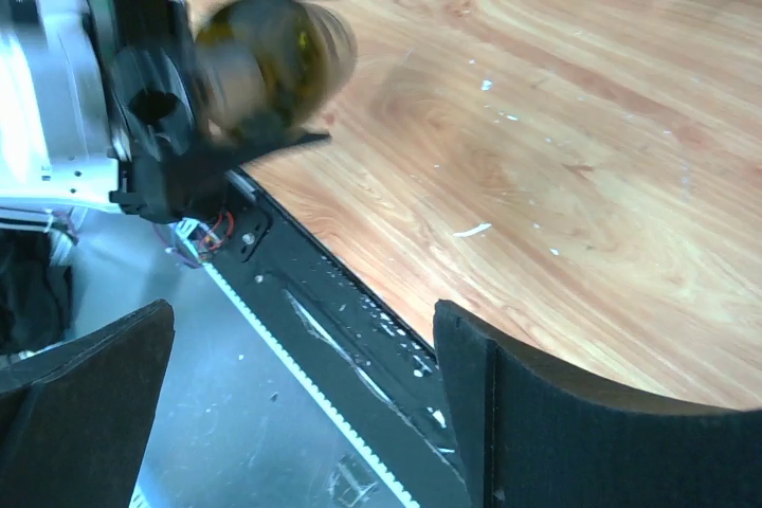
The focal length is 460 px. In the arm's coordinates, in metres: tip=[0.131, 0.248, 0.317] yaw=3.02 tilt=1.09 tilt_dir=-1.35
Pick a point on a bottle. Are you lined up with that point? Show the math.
Bottle: at (276, 44)
Going straight down, the gripper lands at: (502, 308)
Error right in the image: about -0.054 m
Error up in the image: about 0.137 m
Image right, in the arm's axes = (cos(yaw), sin(yaw)) = (cos(3.02), sin(3.02)) = (-0.993, 0.121)
Image up, in the arm's axes = (-sin(yaw), cos(yaw)) = (-0.121, -0.993)
Move = error right * image right + error up * image up = -0.054 * (-0.993, 0.121) + 0.137 * (-0.121, -0.993) = (0.037, -0.143) m
Goal = tip + move = (0.131, 0.248) + (0.037, -0.143) = (0.168, 0.105) m
Length of the move = sqrt(0.037^2 + (-0.143)^2) = 0.148 m
Lined up (within 0.02 m)? 0.148 >= 0.02, so no
